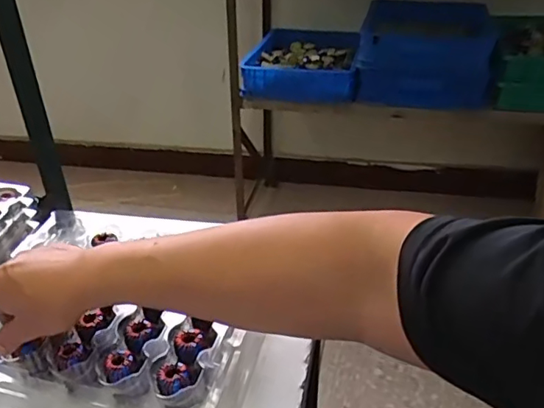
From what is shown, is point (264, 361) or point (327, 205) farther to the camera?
point (327, 205)

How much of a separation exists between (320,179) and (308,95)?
28.48 inches

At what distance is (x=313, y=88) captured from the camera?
1576 mm

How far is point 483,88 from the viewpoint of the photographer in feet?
5.014

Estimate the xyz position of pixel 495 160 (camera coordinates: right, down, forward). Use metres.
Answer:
(0.796, -0.154, 2.084)

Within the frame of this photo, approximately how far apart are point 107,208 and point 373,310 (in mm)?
1949

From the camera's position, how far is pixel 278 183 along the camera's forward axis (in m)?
2.252

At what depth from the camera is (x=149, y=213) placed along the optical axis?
2168 millimetres

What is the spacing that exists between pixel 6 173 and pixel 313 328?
2.415 metres

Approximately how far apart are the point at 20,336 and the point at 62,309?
0.183ft

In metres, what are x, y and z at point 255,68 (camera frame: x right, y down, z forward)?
(-0.052, -0.391, 1.589)

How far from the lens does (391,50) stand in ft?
4.815

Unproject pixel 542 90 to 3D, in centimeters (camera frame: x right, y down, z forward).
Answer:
(69.0, -28.9, 152.0)

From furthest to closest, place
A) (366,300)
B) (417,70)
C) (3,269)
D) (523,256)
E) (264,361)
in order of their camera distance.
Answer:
(417,70)
(264,361)
(3,269)
(366,300)
(523,256)

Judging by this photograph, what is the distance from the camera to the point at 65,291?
1.427 ft

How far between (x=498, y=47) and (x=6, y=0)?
1216 mm

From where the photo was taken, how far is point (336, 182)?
2280 mm

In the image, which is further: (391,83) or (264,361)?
(391,83)

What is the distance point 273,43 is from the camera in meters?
1.835

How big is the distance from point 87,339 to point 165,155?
1881mm

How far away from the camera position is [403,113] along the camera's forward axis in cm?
158.5

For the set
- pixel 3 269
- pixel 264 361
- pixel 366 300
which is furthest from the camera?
pixel 264 361

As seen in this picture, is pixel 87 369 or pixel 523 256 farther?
pixel 87 369
